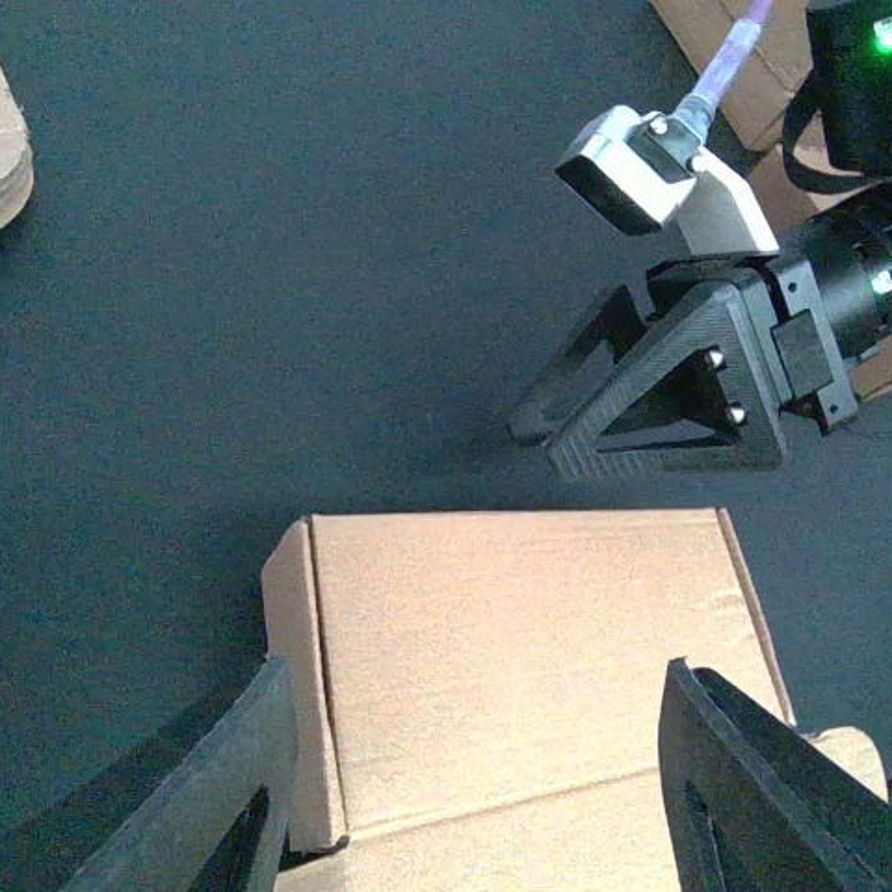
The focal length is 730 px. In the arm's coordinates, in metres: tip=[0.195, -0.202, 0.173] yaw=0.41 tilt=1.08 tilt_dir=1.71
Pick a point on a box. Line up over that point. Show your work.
Box: pixel (478, 655)
Where the gripper would land: (232, 818)
Offset right in the image ≈ 0.058 m
Offset up in the image ≈ 0.045 m
Image right, in the arm's axes = (cos(yaw), sin(yaw)) = (cos(0.41), sin(0.41)) = (0.917, 0.399)
Image up, in the arm's axes = (-sin(yaw), cos(yaw)) = (-0.399, 0.917)
Move = offset right × image right + offset up × image up = 0.058 × (0.917, 0.399) + 0.045 × (-0.399, 0.917) = (0.035, 0.064) m
Target = tip + move = (0.195, -0.202) + (0.035, 0.064) = (0.230, -0.138) m
Distance to move = √(0.035² + 0.064²) = 0.073 m
Lined up before moving (within 0.02 m)? 0.073 ≥ 0.02, so no
